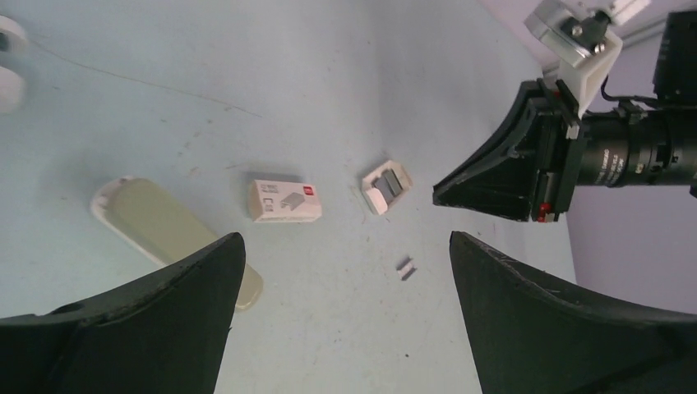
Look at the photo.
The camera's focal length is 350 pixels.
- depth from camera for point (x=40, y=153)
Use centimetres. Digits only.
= 19.8
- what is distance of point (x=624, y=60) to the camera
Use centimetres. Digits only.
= 75.3
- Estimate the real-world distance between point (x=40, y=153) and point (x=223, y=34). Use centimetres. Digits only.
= 15.9
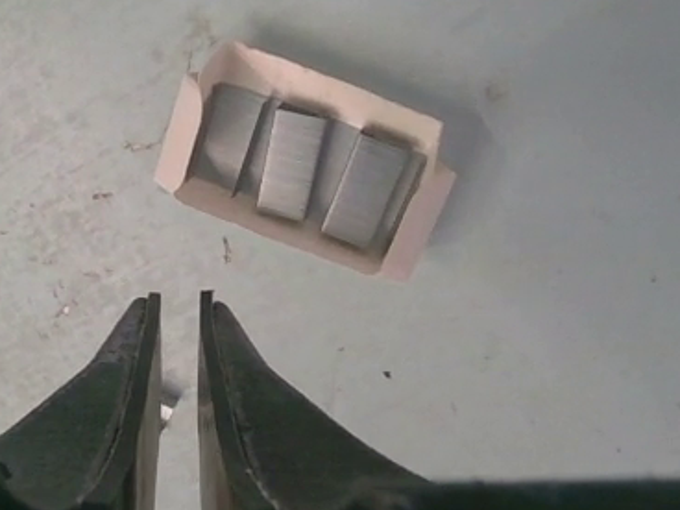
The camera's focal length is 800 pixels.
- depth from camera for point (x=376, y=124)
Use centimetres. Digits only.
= 19.4
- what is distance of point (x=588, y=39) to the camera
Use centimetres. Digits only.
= 18.3
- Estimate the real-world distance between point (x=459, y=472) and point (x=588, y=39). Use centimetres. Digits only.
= 11.5
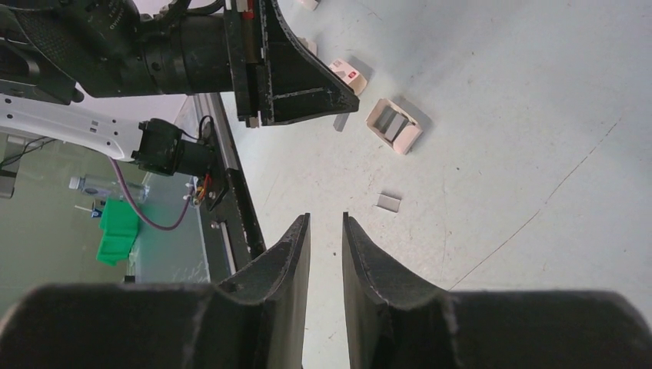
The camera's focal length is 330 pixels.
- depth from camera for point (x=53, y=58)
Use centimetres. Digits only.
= 18.8
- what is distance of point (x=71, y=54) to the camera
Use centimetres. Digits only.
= 18.7
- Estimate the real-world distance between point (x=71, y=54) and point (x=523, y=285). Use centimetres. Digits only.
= 31.7
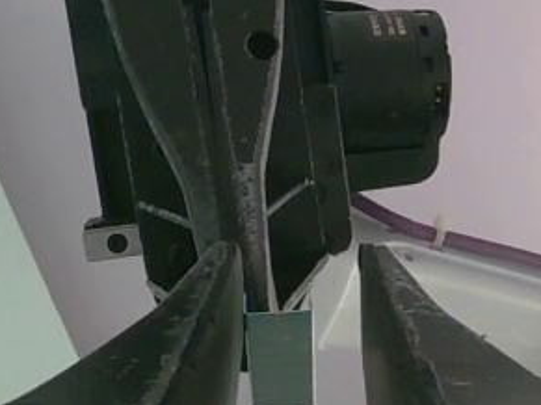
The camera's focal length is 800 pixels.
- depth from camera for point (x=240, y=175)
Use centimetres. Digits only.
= 17.6
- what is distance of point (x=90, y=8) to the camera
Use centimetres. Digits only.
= 21.8
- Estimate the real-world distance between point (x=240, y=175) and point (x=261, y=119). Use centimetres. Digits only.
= 1.7
